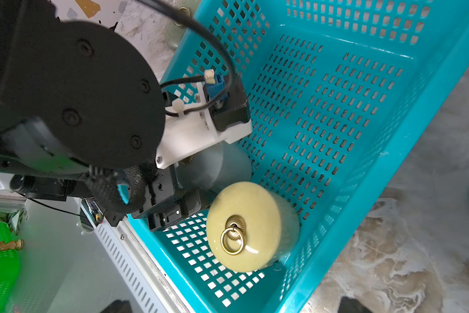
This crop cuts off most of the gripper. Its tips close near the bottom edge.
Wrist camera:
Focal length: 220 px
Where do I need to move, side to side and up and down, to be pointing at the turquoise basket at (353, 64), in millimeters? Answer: right by 140 and up by 91
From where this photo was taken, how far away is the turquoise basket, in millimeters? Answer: 269
